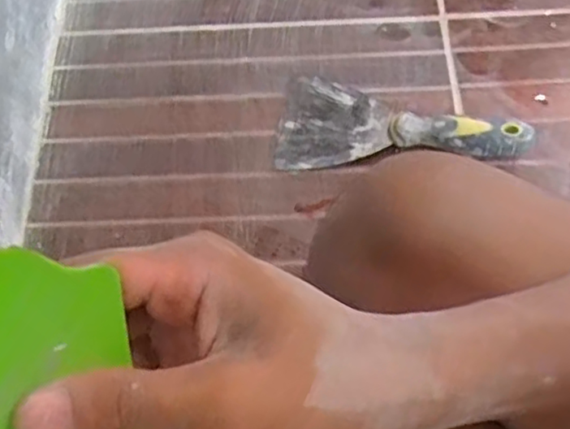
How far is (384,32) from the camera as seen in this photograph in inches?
23.22

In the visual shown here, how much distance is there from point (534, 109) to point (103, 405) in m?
0.473

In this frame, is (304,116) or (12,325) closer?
(12,325)

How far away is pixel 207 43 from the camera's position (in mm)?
588

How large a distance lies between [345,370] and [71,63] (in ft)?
1.605

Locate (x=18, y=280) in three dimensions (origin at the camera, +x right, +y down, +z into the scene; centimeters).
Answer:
(-6.8, 1.7, 16.3)

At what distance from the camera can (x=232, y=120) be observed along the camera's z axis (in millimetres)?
549

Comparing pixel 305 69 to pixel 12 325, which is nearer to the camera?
pixel 12 325

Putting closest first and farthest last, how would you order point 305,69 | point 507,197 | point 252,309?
point 252,309, point 507,197, point 305,69

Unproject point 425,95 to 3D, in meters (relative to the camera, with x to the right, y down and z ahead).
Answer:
(0.121, -0.102, 0.548)

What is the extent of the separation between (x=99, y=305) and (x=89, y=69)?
17.41 inches

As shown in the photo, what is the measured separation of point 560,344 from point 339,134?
12.99 inches

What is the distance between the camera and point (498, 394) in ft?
0.707

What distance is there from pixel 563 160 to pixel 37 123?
443 millimetres

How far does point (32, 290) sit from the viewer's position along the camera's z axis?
0.167 m

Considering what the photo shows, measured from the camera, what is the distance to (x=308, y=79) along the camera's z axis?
22.09 inches

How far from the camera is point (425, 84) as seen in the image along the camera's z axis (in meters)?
0.558

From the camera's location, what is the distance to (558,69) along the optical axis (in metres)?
0.559

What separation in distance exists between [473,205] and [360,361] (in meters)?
0.123

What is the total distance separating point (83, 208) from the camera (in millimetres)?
514

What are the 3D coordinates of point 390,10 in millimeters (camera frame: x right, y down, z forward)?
(100, -192, 601)

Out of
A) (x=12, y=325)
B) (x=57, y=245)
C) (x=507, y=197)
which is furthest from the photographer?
(x=57, y=245)

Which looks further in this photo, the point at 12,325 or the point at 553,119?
the point at 553,119
